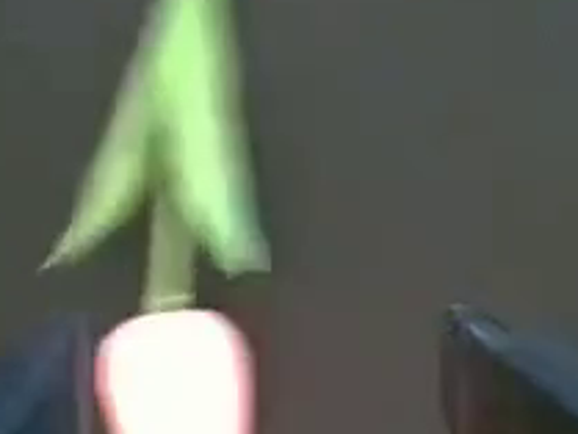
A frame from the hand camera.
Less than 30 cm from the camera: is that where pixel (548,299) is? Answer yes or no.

Yes.

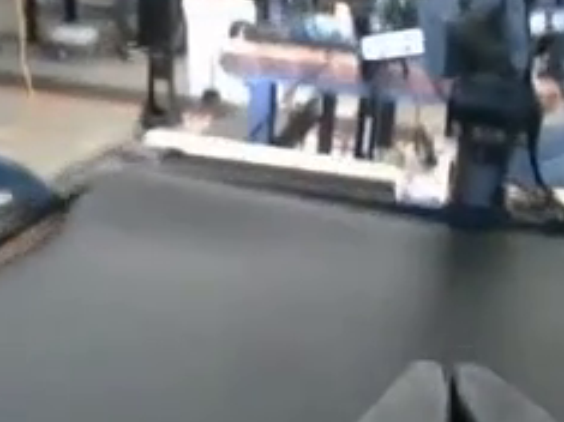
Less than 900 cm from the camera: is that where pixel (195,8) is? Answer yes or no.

Yes.

